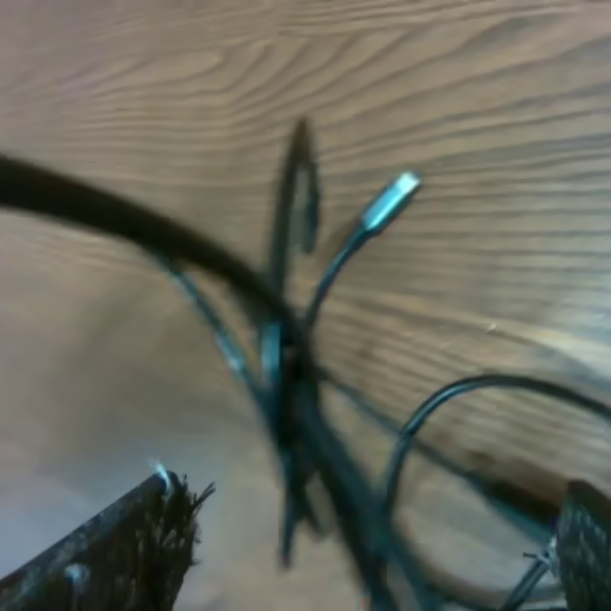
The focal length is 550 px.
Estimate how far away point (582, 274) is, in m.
0.193
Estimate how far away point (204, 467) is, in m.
0.288
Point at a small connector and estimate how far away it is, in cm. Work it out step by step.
Position in the image: (384, 209)
Edge pixels: (363, 229), (416, 176)
Apparent span = sqrt((416 - 363)^2 + (229 - 176)^2) = 75 px
True span ≈ 3.3 cm
Depth = focal length * true span / apparent span = 550 * 3.3 / 75 = 24.2 cm
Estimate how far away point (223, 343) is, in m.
0.290
